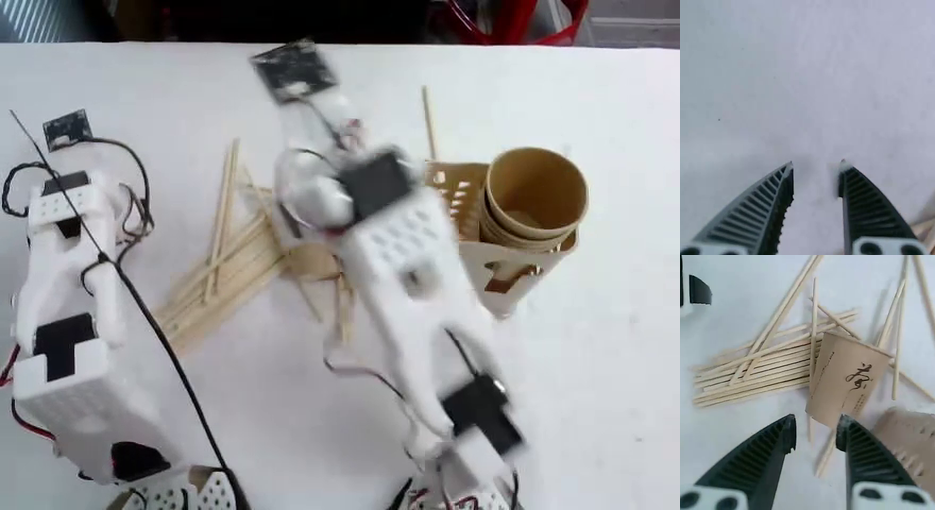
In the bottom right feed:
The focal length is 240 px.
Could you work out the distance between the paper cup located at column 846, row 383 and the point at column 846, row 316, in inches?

Estimated: 4.1 inches.

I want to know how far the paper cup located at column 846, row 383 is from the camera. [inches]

Roughly 8.3 inches from the viewpoint.

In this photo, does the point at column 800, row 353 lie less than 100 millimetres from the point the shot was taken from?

Nope

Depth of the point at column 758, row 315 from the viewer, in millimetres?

The point at column 758, row 315 sits about 283 millimetres away.

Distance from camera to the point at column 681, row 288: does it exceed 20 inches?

Nope

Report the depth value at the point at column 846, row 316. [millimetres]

About 279 millimetres from the camera.

